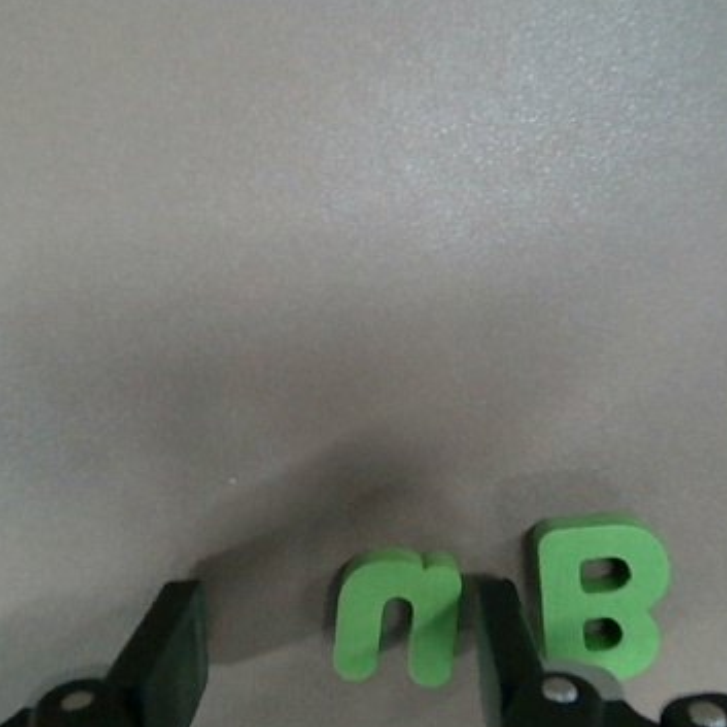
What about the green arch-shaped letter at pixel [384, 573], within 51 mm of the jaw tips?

Yep.

